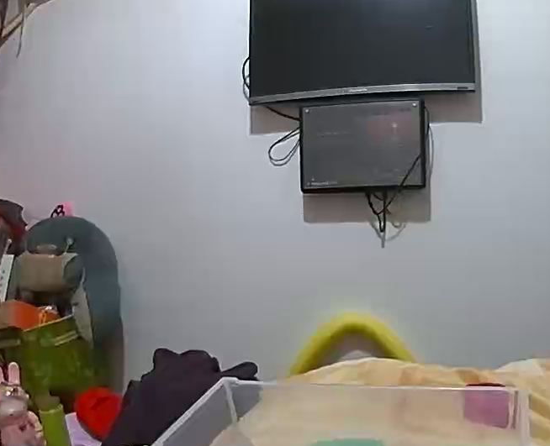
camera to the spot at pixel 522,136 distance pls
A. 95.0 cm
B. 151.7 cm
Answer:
B
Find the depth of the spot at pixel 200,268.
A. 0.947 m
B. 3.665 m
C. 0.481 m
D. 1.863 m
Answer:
D
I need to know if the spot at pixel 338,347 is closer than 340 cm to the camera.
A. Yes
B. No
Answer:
A
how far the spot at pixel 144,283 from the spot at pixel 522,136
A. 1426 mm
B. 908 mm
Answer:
A
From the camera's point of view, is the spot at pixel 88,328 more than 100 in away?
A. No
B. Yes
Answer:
A
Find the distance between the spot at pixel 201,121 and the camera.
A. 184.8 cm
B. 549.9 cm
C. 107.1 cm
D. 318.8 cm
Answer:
A
